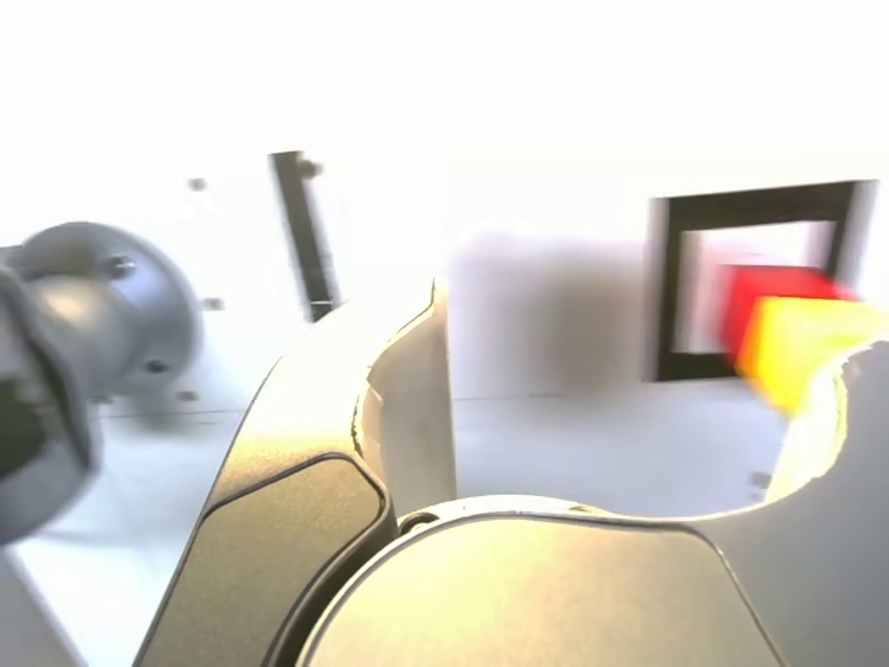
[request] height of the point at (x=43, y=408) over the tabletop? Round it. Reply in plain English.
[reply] Relative to the tabletop, the height of the point at (x=43, y=408) is 4 inches.
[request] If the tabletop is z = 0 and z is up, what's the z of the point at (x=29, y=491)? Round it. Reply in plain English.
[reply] Measured up from the tabletop, the point at (x=29, y=491) is at 5 inches.
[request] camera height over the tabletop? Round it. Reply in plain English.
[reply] The lens's height over the tabletop is 11 inches.
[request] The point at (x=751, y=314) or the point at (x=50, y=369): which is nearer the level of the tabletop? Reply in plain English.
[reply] Of the point at (x=751, y=314) and the point at (x=50, y=369), the point at (x=751, y=314) is lower.
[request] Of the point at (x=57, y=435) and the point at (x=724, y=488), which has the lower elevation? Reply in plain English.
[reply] The one that's lower is the point at (x=724, y=488).
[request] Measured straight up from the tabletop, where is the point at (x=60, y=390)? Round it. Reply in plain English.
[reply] The point at (x=60, y=390) is 3 inches above the tabletop.
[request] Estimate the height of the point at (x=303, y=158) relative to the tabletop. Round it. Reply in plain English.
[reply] Measured up from the tabletop, the point at (x=303, y=158) is at 0 inches.
